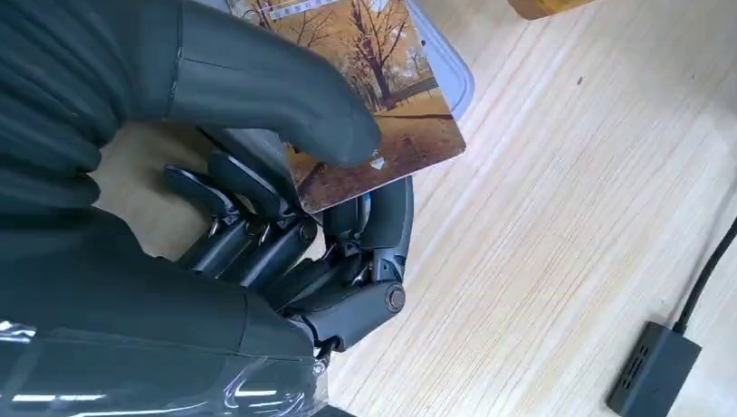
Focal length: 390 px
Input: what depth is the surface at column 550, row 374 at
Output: about 25.5 centimeters
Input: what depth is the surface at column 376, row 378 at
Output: about 20.9 centimeters
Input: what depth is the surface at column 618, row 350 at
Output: about 27.2 centimeters
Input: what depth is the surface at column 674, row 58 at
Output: about 23.2 centimeters
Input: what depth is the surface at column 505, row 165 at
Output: about 20.7 centimeters
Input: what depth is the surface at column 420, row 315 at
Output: about 20.9 centimeters
